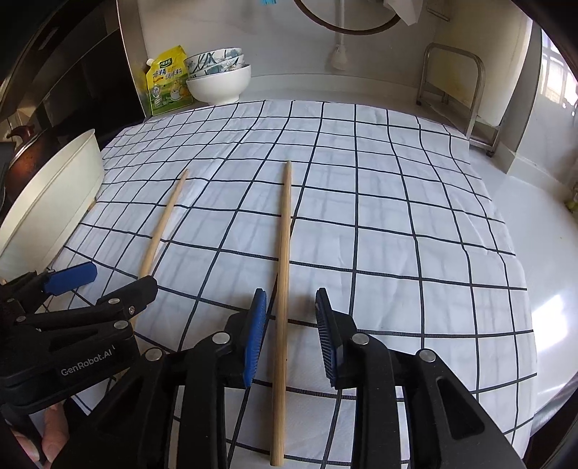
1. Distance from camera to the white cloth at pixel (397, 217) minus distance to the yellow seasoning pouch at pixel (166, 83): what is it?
roughly -21.2 cm
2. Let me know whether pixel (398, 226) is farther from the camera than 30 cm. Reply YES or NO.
NO
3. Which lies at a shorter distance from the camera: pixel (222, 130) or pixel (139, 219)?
pixel (139, 219)
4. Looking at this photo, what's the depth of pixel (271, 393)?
roughly 9.7 cm
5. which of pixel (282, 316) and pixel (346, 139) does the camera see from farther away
pixel (346, 139)
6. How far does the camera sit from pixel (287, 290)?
roughly 13.3 cm
